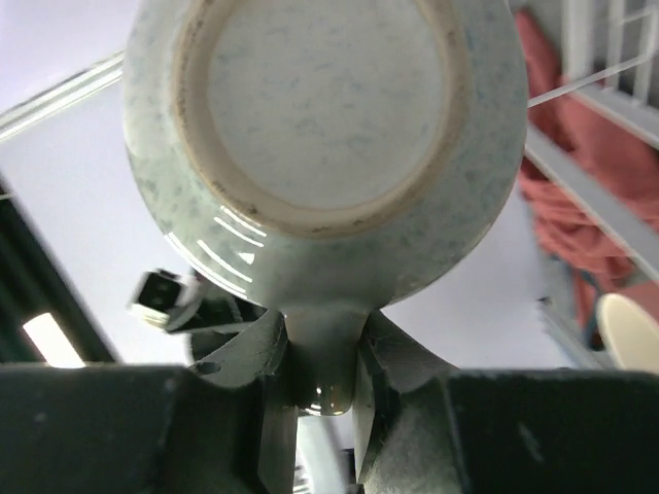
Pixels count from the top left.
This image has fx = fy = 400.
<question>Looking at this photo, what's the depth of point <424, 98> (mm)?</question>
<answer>around 73mm</answer>
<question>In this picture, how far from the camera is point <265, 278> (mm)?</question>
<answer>around 81mm</answer>
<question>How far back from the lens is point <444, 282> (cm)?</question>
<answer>around 82.5cm</answer>
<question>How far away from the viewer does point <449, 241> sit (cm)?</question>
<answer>around 8.2cm</answer>
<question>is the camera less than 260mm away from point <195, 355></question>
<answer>no</answer>
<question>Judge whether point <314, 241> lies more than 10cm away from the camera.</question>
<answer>no</answer>
